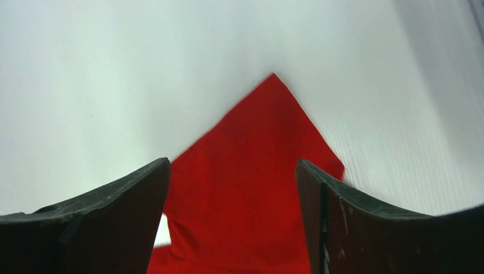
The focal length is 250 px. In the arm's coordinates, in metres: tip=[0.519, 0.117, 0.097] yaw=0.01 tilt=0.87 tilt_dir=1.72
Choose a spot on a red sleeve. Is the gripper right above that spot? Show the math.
Red sleeve: at (251, 148)
Going straight down, the gripper lands at: (247, 154)
Error right in the image ≈ 0.003 m
Error up in the image ≈ 0.005 m
Image right, in the arm's axes = (cos(yaw), sin(yaw)) = (cos(0.01), sin(0.01)) = (1.000, 0.010)
Image up, in the arm's axes = (-sin(yaw), cos(yaw)) = (-0.010, 1.000)
Move = error right × image right + error up × image up = 0.003 × (1.000, 0.010) + 0.005 × (-0.010, 1.000) = (0.003, 0.005) m
Target = tip + move = (0.519, 0.117) + (0.003, 0.005) = (0.522, 0.122) m
Distance to move = √(0.003² + 0.005²) = 0.006 m
Lined up (within 0.02 m)? 0.006 < 0.02, so yes
